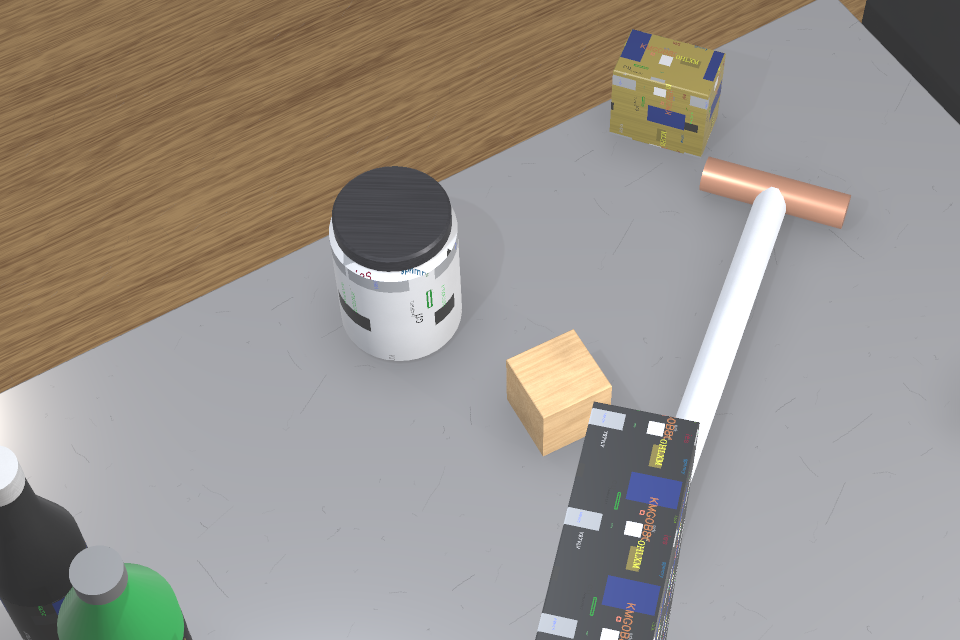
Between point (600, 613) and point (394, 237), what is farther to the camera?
point (394, 237)

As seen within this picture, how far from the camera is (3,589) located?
1073 mm

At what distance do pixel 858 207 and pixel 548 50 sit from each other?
43.65 inches

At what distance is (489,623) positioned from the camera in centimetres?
119.8

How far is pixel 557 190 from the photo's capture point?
54.91 inches

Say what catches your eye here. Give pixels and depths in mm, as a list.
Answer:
- jar (396, 263): 1211 mm
- box (666, 93): 1361 mm

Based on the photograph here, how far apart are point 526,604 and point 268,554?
0.584 ft

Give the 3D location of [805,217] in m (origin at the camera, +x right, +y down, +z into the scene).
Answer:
(0.244, -0.077, 1.362)

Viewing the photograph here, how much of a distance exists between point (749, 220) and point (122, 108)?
126.0cm

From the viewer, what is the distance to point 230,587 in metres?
1.217

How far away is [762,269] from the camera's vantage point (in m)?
1.327

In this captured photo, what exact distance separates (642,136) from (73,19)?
1.300 m

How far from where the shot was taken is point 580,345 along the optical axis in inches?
49.34

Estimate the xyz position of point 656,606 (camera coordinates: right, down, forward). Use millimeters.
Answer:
(84, 136, 863)

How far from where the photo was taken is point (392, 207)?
123.2 centimetres

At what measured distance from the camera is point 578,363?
124.5cm

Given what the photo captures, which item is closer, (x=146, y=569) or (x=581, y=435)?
(x=146, y=569)

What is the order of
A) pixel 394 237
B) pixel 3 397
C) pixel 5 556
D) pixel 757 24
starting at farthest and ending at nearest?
pixel 757 24
pixel 3 397
pixel 394 237
pixel 5 556
